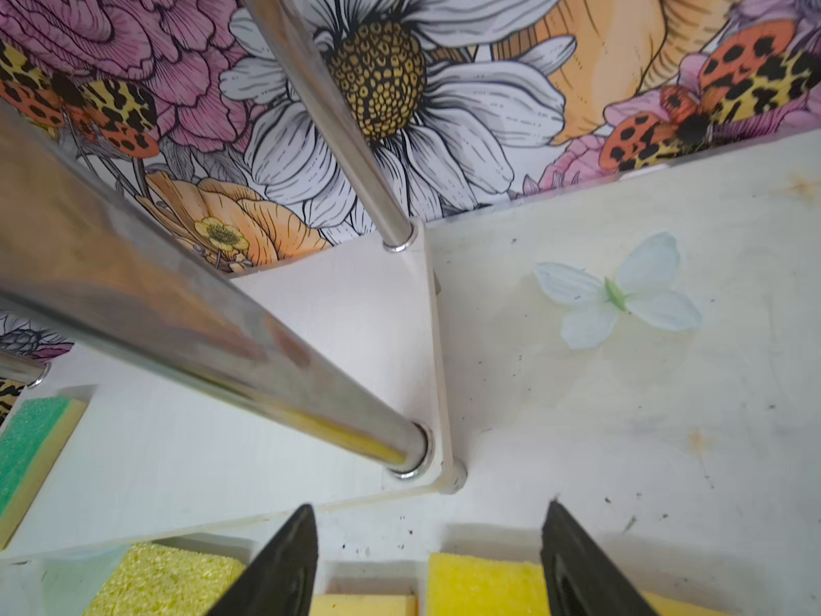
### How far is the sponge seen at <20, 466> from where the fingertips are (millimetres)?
Approx. 402 millimeters

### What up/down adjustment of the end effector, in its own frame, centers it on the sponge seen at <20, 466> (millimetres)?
143 millimeters down

